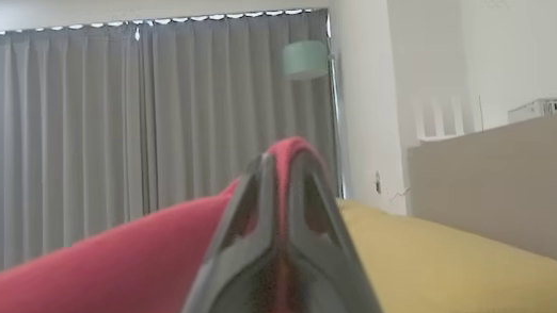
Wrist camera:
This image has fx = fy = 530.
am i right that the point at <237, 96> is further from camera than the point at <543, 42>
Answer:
yes
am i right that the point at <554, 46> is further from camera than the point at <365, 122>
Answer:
no
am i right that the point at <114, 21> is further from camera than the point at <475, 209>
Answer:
yes
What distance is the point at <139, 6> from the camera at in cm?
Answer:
about 404 cm
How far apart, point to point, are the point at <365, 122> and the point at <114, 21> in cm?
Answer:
about 235 cm
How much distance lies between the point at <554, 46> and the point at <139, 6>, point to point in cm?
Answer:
about 336 cm
